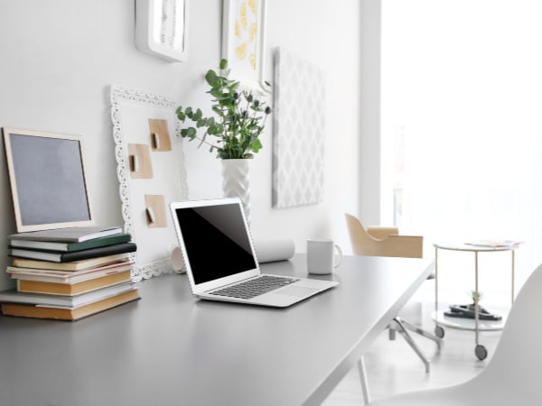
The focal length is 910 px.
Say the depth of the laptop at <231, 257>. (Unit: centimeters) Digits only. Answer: 223.4
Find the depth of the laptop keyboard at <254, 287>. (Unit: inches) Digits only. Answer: 83.9
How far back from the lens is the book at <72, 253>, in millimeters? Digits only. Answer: 1824
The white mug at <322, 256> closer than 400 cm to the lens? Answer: yep
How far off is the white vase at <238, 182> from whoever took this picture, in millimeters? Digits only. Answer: 2576
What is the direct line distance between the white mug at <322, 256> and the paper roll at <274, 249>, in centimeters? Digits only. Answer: 23.7
